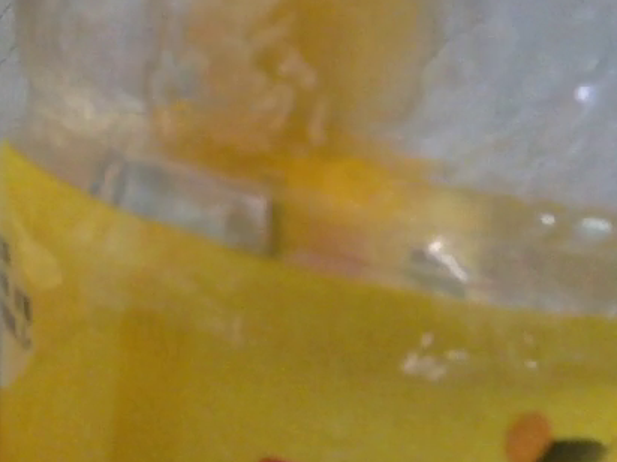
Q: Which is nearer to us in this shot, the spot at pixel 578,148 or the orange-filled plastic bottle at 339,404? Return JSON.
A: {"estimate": "orange-filled plastic bottle at 339,404"}
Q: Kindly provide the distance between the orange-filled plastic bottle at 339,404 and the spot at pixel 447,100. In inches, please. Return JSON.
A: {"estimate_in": 2.1}
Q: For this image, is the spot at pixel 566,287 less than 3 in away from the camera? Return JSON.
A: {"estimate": false}
